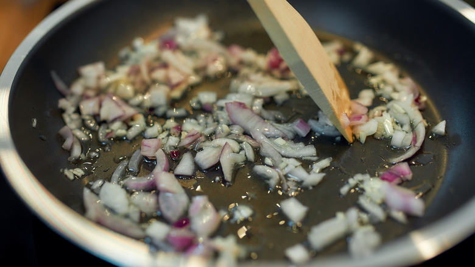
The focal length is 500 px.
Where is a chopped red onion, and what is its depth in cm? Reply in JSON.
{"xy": [286, 147], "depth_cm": 24.8}
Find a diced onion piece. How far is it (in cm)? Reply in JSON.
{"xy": [109, 217], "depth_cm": 22.0}
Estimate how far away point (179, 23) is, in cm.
33.5
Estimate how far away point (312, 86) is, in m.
0.231
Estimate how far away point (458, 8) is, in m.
0.272
